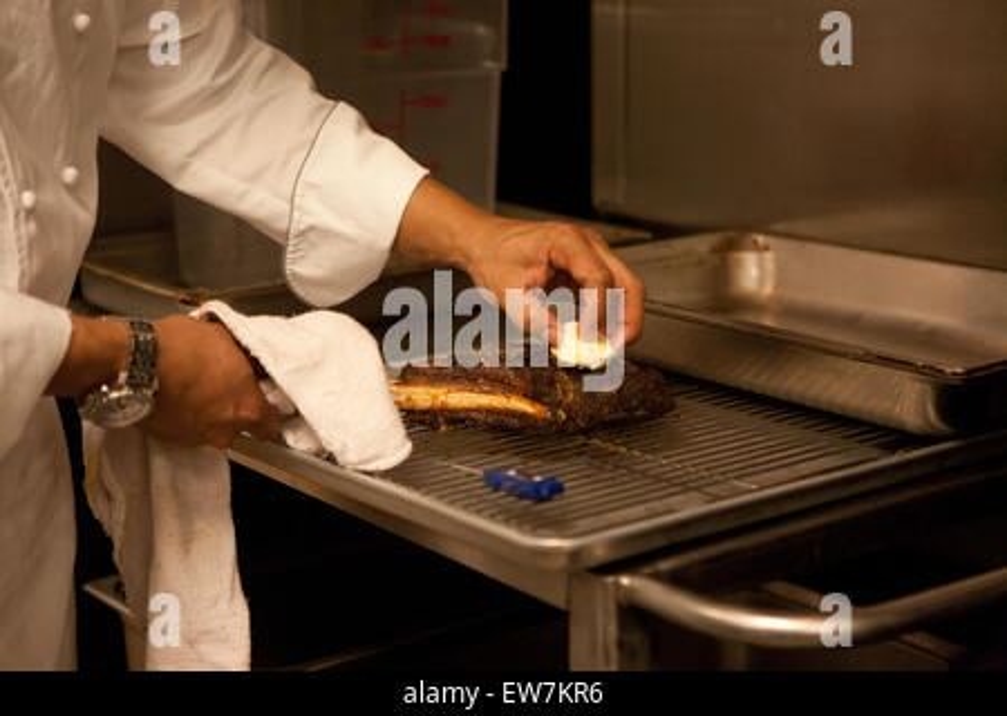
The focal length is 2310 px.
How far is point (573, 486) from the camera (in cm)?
215.5
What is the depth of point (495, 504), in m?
2.103
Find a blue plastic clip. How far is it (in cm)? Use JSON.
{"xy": [524, 484], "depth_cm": 210.9}
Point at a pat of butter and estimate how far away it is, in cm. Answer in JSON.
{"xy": [580, 350], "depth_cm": 235.8}
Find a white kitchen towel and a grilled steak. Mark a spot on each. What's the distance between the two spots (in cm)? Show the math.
White kitchen towel: pixel (198, 482), depth ~ 225.7 cm
Grilled steak: pixel (526, 397), depth ~ 234.4 cm
Offset across the image ~ 33.3 cm
Depth offset = 234.4 - 225.7 = 8.7 cm
Distance = sqrt(offset across the image**2 + depth offset**2) = sqrt(33.3**2 + 8.7**2) = 34.4 cm
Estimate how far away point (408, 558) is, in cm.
293.1
